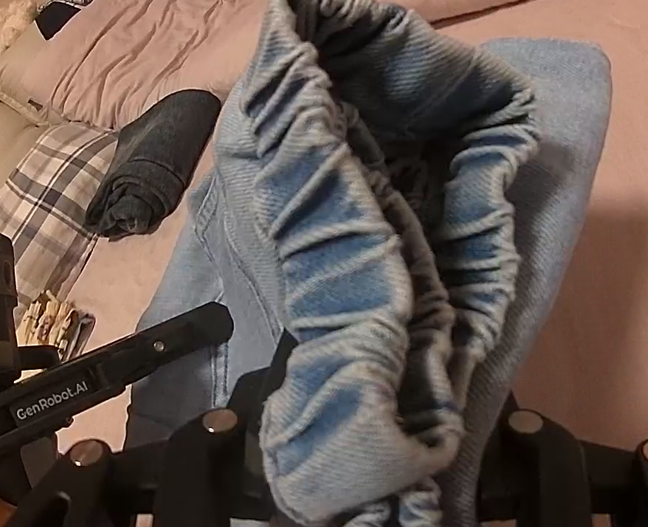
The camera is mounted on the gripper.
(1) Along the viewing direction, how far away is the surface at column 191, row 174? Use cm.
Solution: 59.1
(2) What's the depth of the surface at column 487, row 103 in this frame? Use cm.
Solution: 9.2
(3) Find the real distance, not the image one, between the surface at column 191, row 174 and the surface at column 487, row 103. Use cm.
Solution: 55.1
